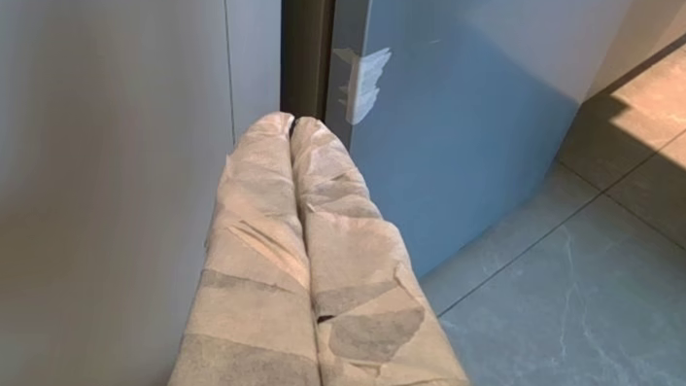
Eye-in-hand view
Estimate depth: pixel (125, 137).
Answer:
60.2 cm.
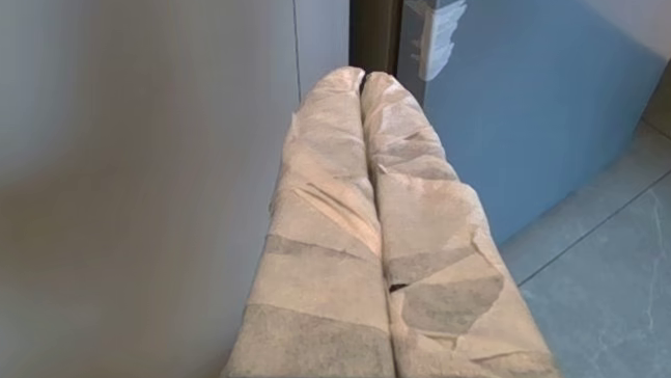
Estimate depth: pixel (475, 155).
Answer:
91.7 cm.
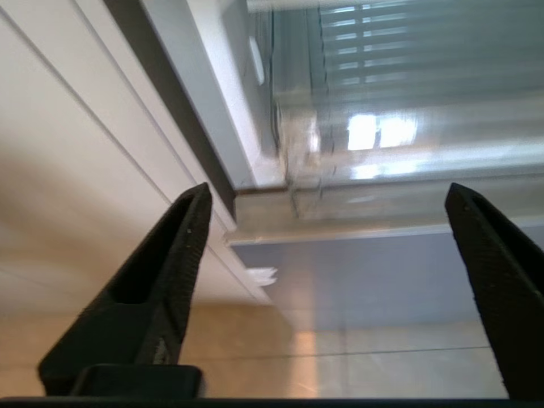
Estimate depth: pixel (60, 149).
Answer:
40.1 cm.
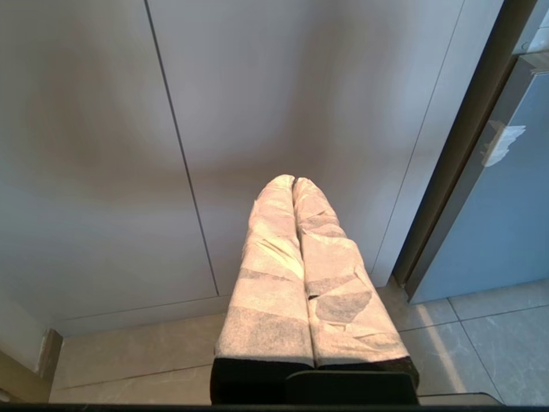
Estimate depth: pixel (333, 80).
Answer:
62.7 cm.
